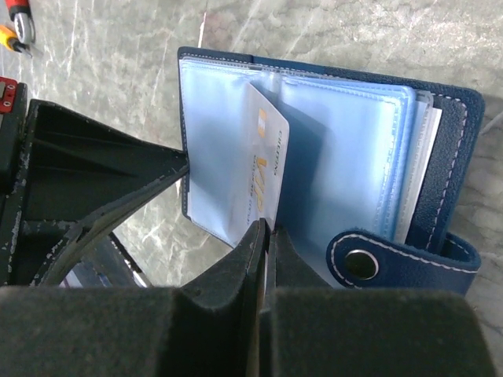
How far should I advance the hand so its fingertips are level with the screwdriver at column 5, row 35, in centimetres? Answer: 30.5 cm
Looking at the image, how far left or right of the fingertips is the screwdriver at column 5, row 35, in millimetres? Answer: 319 mm left
